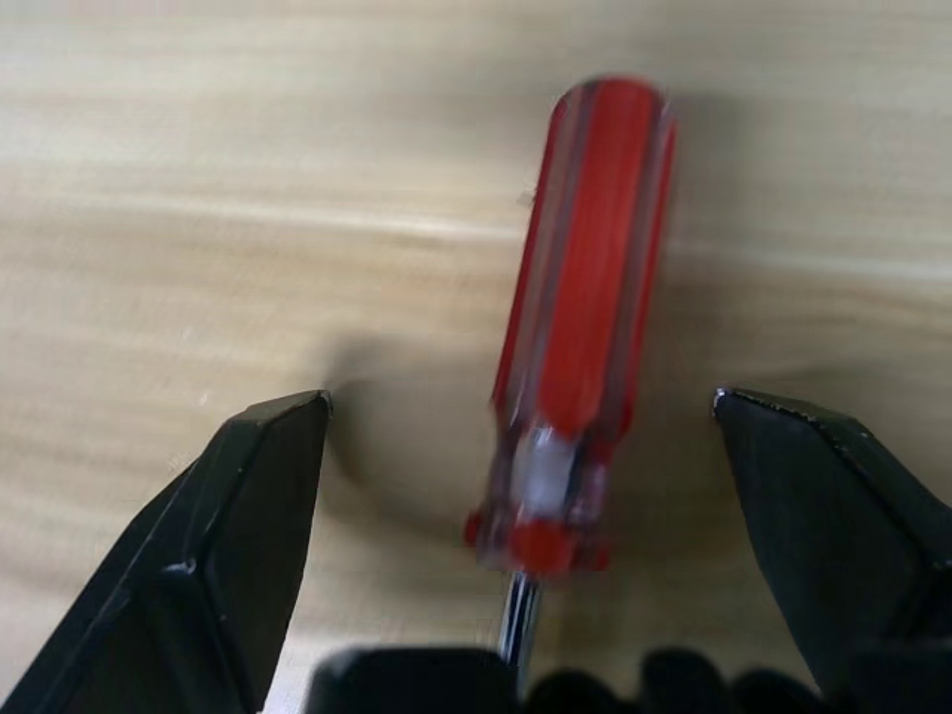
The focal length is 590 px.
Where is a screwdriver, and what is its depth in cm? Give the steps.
Pixel: (563, 393)
Endpoints: (499, 370), (634, 392)
Span in the image = sqrt((634 - 499)^2 + (392 - 370)^2) = 137 px
Actual span: about 2.1 cm
Distance = focal length * actual span / span in the image = 590 * 2.1 / 137 = 9.0 cm
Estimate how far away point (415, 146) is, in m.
0.123
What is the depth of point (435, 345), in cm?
11.2
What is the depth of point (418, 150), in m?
0.122
